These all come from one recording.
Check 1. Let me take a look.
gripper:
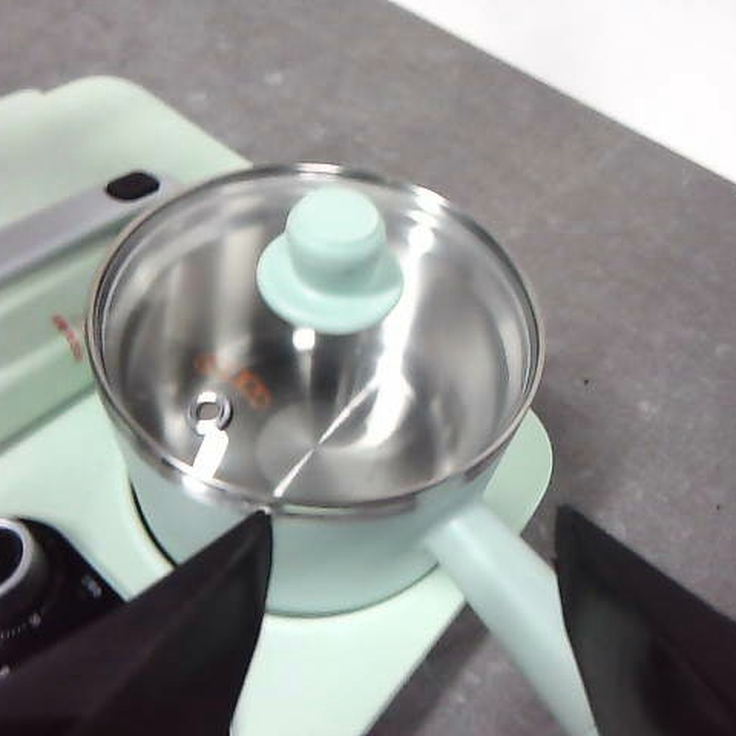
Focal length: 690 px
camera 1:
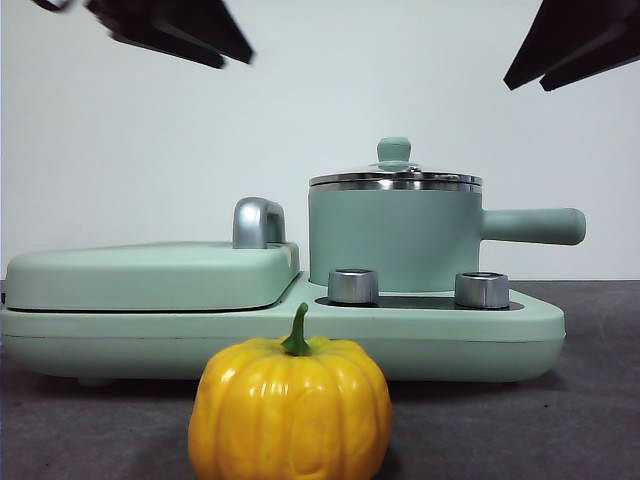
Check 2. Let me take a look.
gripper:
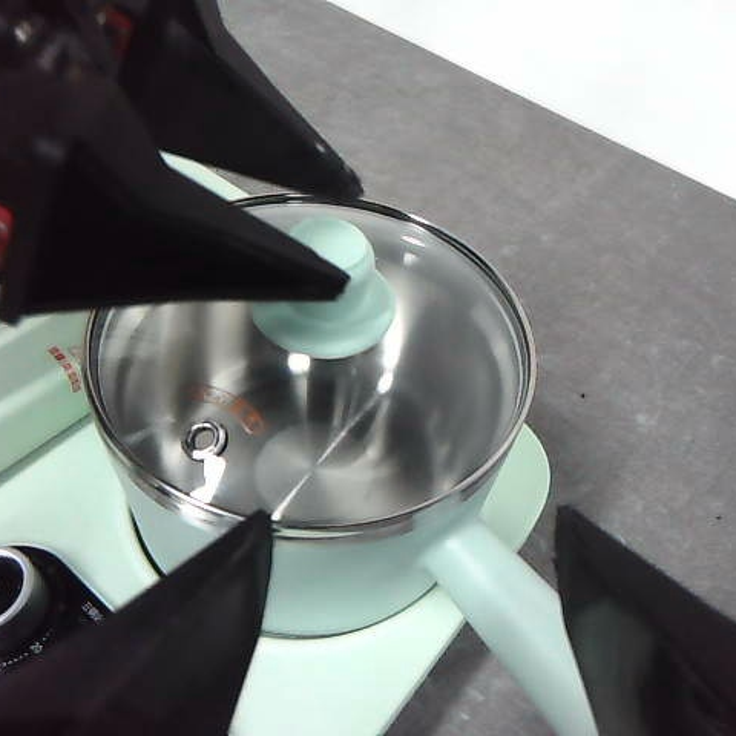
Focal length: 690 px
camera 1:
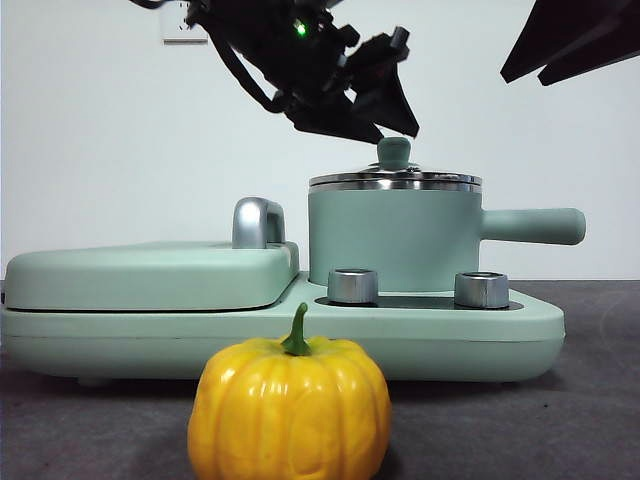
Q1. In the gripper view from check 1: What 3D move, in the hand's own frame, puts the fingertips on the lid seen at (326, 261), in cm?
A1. You'd move 2.7 centimetres left, 2.6 centimetres up and 10.4 centimetres forward.

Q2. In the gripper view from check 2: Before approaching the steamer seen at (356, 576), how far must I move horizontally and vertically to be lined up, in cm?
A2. 1.9 centimetres left and 7.4 centimetres down to line up with the steamer seen at (356, 576).

